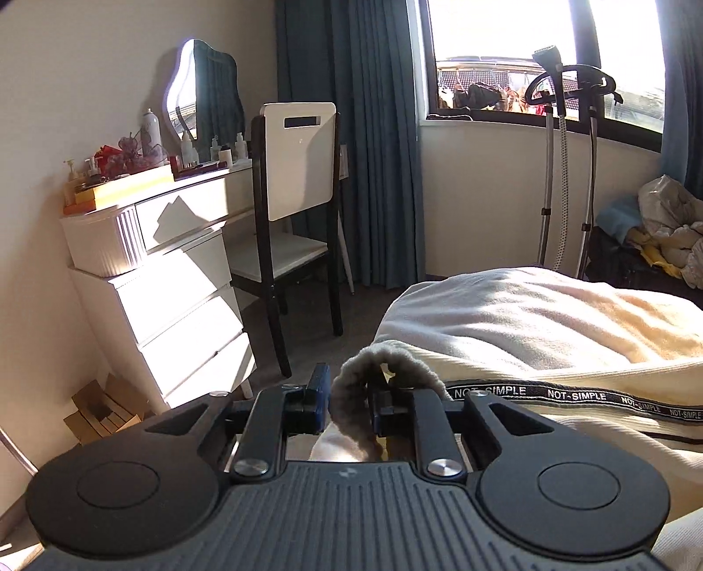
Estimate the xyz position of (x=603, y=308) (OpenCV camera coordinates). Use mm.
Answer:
(259, 15, 259)

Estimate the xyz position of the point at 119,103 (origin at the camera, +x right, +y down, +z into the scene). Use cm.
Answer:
(-74.7, -62.2, 75.0)

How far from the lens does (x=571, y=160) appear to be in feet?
3.673

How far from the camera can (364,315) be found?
1528 millimetres

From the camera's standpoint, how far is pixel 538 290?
29.0 cm

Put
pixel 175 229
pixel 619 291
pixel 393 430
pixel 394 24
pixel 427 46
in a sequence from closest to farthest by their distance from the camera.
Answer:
pixel 393 430
pixel 619 291
pixel 175 229
pixel 394 24
pixel 427 46

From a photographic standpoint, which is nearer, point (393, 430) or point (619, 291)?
point (393, 430)

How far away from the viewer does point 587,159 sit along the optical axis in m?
1.079

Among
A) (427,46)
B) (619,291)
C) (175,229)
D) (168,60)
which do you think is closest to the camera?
(619,291)

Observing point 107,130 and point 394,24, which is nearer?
point 107,130

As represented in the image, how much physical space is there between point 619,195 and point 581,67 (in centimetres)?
65.4

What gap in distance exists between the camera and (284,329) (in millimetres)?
1466

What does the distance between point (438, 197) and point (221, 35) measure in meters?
1.268

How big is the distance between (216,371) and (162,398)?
0.656 ft

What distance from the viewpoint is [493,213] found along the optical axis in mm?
1381

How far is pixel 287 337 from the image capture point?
1413 millimetres

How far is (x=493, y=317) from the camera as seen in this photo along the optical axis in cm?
27.3

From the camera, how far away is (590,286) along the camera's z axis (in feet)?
0.976

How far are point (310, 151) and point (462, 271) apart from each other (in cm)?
98.5

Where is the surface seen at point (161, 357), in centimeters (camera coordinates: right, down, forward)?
(-46.0, 15.8, 70.9)

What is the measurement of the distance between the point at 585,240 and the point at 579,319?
969 millimetres

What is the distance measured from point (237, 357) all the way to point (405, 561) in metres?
1.013
